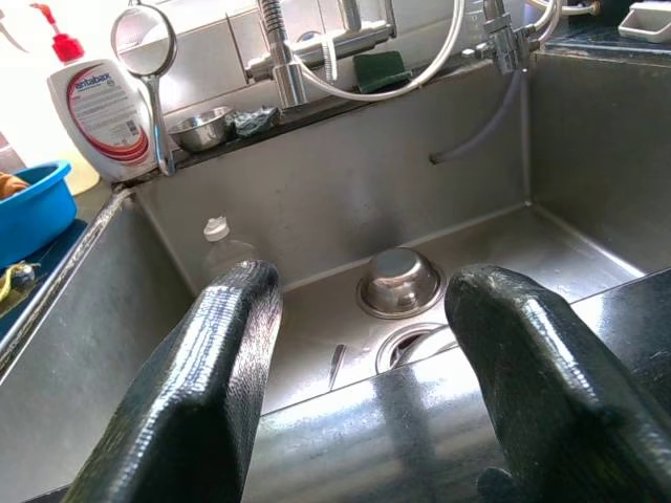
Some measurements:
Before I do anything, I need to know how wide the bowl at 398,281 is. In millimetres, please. about 109 mm
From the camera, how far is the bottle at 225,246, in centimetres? about 50.3 cm
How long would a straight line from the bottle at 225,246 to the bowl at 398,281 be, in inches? about 8.6 in
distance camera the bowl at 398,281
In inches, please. about 21.0 in
